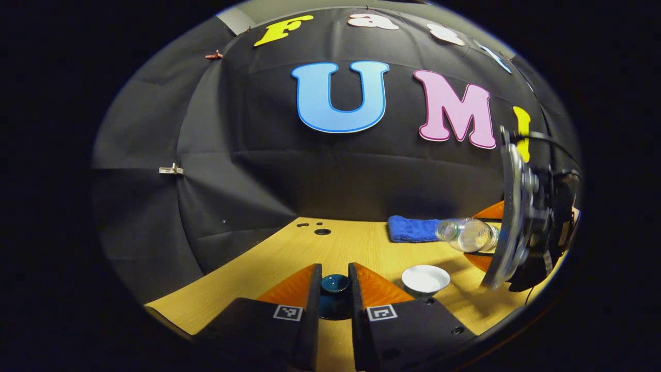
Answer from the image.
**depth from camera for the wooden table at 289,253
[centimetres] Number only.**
35.8

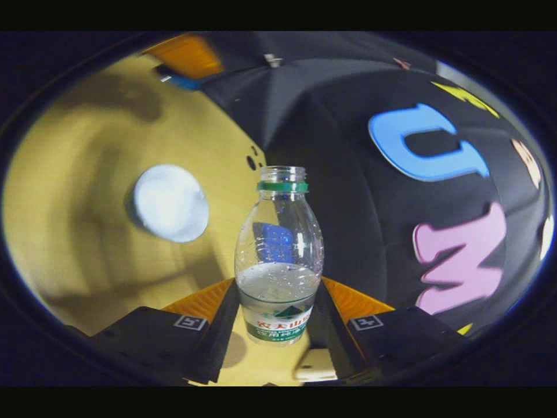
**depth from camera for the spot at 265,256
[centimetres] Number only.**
10.6

